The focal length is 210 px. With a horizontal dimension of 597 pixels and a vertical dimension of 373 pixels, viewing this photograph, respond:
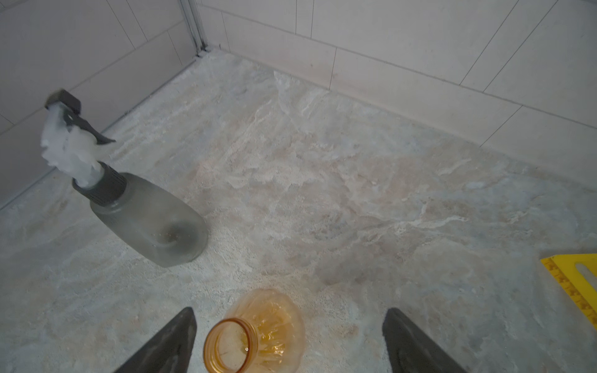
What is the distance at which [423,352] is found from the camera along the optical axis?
0.067 meters

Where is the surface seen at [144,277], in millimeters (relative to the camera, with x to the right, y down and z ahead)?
(-208, 106, 301)

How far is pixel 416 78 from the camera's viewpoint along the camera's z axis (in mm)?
387

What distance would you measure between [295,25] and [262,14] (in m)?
0.083

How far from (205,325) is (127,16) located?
59.4 centimetres

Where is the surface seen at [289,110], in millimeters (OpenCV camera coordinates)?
(-1, -177, 453)

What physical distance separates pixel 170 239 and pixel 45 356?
0.704 ft

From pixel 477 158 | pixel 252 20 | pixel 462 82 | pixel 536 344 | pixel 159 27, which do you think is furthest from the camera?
pixel 159 27

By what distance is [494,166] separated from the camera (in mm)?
381

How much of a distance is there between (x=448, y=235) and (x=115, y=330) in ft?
1.590

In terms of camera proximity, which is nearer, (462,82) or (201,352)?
(201,352)

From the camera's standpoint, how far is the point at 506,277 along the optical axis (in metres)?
0.293

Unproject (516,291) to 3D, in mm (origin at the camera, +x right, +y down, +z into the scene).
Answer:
(310, 118, 284)

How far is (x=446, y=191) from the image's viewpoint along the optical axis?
1.170ft

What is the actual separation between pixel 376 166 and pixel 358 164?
3.2 cm

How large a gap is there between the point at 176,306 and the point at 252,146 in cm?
27.5

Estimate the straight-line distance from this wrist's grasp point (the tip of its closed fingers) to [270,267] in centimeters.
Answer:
21.4

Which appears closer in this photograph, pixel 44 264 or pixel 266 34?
pixel 44 264

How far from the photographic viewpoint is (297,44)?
18.11 inches

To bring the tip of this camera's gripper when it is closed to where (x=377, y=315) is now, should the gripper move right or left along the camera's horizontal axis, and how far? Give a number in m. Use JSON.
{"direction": "right", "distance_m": 0.114}

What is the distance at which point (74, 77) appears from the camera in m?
0.418

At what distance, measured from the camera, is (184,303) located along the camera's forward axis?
283 millimetres

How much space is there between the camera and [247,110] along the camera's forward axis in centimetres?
45.7

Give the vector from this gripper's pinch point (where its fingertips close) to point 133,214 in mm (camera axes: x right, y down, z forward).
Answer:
(-155, -35, 112)

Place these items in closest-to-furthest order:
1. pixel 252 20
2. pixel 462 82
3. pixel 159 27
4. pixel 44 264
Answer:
pixel 44 264
pixel 462 82
pixel 252 20
pixel 159 27

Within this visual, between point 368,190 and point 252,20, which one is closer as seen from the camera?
point 368,190

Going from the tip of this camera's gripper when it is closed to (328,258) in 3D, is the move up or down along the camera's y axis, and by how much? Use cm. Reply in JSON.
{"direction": "down", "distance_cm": 3.3}
